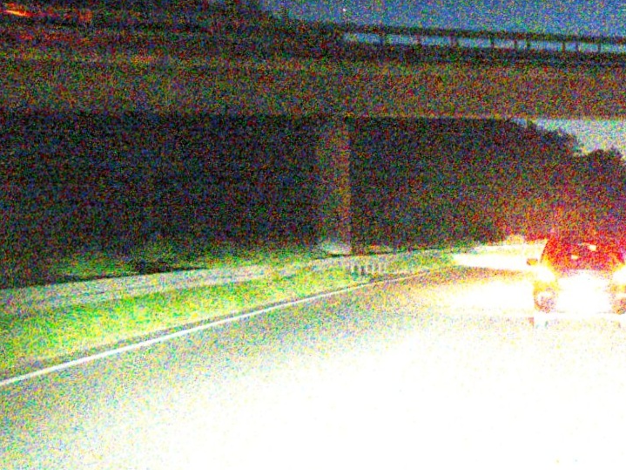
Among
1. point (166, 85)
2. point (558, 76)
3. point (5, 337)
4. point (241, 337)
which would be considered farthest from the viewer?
point (558, 76)

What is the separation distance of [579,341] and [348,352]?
3.63 meters

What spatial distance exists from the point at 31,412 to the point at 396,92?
34352mm

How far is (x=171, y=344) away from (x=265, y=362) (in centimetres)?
271

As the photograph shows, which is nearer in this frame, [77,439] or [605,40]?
[77,439]

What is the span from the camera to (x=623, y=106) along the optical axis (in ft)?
159

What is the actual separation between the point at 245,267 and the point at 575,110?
21.1 meters

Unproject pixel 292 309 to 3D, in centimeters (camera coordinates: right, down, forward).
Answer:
(-37, 137, 2729)

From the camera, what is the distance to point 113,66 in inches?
1593

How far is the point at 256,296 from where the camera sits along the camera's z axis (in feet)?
98.3

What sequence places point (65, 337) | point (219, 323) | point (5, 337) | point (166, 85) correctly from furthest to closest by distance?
point (166, 85) → point (219, 323) → point (65, 337) → point (5, 337)

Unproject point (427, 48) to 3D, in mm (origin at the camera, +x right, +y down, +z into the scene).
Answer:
(3683, -5760, 45605)

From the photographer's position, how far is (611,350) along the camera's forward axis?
17.9 metres

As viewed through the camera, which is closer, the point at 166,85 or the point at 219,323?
the point at 219,323

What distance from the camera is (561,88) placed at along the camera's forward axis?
47616mm

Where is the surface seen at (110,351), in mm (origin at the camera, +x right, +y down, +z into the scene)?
(-2445, 1363, 17821)

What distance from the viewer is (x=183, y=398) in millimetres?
13032

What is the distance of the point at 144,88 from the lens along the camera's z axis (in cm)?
4220

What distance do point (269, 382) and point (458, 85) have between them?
32.7 meters

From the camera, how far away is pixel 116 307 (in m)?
21.0

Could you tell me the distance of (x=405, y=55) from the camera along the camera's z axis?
4584 cm

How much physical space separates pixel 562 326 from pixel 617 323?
1.18 m
